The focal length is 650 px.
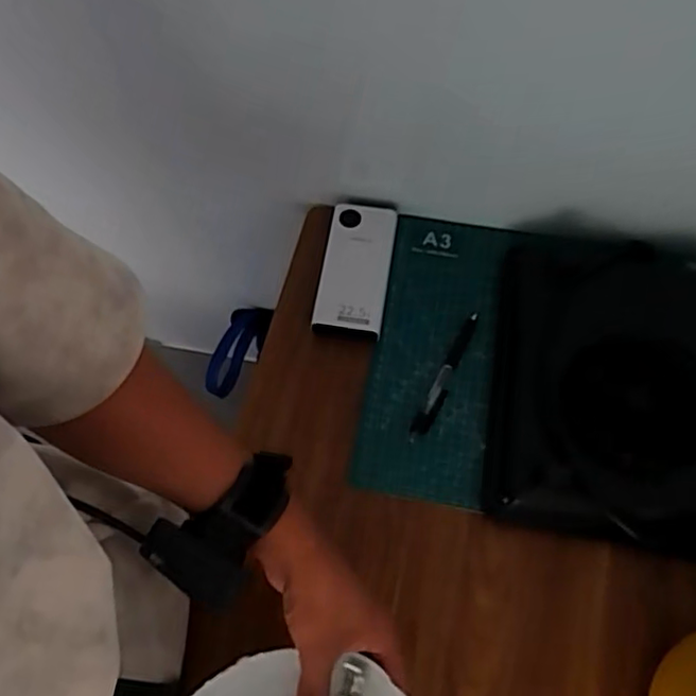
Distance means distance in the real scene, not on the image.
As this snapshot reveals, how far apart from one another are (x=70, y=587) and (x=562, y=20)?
389mm

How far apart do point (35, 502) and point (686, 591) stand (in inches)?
20.48

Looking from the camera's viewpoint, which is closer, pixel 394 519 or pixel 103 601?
pixel 103 601

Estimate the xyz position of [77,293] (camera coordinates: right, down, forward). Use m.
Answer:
(-0.137, -0.028, 0.328)

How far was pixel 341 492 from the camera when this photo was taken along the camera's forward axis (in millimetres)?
607

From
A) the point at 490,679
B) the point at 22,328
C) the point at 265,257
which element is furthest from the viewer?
the point at 265,257

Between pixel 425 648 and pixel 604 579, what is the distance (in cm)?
16.0

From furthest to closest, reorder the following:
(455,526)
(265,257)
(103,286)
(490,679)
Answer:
(265,257) > (455,526) > (490,679) > (103,286)

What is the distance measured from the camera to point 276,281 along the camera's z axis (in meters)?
1.058

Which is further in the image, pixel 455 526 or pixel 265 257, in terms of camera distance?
pixel 265 257

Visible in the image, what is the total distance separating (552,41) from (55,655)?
0.420 metres

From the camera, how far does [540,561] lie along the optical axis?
1.849 ft

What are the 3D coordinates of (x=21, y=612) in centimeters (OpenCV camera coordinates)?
(-14.6, 11.9, 29.1)

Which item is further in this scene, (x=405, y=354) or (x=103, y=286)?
(x=405, y=354)

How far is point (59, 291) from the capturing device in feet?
1.041

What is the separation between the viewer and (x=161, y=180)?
0.877 meters

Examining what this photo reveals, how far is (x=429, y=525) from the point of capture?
1.927 ft

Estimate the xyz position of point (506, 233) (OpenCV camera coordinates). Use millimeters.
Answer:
(170, -123, 707)

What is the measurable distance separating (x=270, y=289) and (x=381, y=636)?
711mm

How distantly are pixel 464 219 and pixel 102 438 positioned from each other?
45.8cm

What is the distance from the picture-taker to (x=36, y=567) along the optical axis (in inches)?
11.72

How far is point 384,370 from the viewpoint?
0.636m

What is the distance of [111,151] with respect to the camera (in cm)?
84.8
